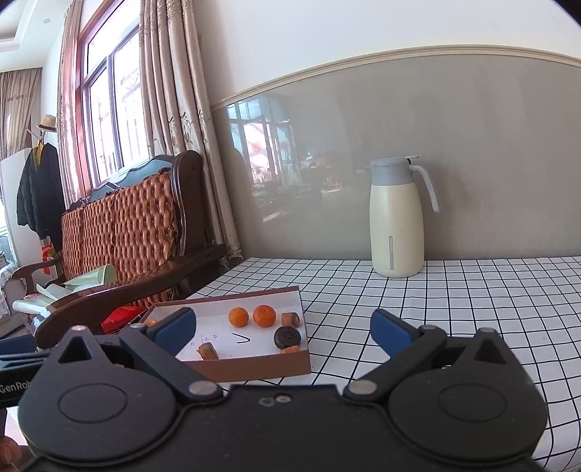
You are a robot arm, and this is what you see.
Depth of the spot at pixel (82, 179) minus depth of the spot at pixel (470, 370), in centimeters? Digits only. 155.9
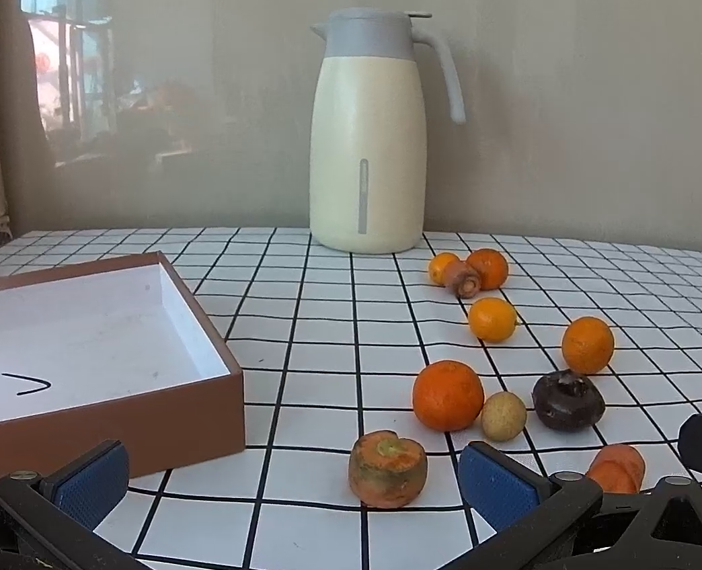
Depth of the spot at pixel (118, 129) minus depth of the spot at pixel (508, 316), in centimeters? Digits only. 27.5
